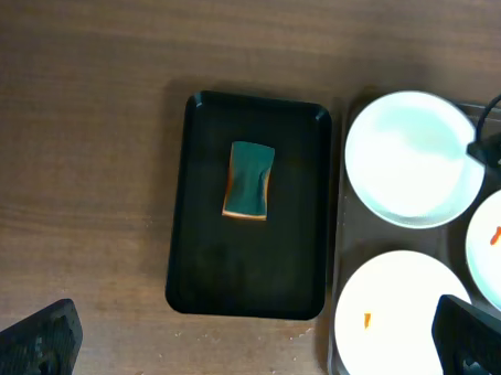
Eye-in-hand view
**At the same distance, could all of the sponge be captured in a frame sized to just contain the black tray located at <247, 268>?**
Yes

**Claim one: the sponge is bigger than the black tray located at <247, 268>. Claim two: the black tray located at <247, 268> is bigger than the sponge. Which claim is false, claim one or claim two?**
Claim one

